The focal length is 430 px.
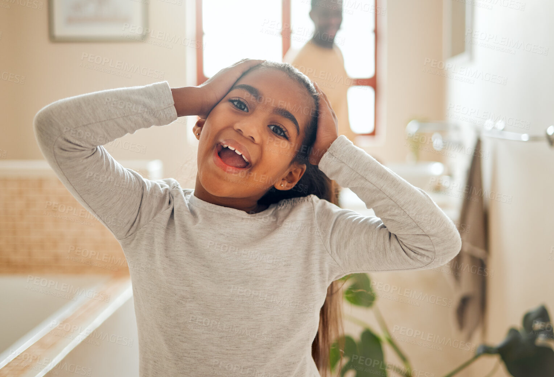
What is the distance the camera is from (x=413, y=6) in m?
2.78

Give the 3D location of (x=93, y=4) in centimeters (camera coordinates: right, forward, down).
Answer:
(-100, 231, -100)

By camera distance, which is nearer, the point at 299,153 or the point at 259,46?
the point at 299,153

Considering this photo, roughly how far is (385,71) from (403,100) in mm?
230

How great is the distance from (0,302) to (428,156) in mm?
2373

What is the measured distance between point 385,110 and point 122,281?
212 centimetres

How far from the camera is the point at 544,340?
1118mm

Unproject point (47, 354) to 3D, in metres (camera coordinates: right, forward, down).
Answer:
(-0.46, 0.84, 0.33)

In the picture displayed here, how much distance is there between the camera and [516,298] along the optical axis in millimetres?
1405

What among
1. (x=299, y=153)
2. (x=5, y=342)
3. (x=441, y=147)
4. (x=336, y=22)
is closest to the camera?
(x=299, y=153)

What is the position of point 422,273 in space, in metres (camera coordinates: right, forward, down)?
(0.54, 1.62, 0.32)

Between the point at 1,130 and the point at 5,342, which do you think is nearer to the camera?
the point at 5,342

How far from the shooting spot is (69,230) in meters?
1.50

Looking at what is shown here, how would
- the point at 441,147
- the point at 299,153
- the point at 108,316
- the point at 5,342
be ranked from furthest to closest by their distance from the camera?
the point at 441,147
the point at 5,342
the point at 108,316
the point at 299,153

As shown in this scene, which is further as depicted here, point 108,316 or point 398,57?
point 398,57

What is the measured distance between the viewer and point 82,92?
7.18 ft

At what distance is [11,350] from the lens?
0.90m

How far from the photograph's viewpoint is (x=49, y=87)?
209cm

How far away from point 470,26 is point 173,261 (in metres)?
1.91

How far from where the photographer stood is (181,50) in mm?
2602

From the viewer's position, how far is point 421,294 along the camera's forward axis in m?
1.64

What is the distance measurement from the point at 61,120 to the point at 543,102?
1.25 meters

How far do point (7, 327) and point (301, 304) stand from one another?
1183 mm
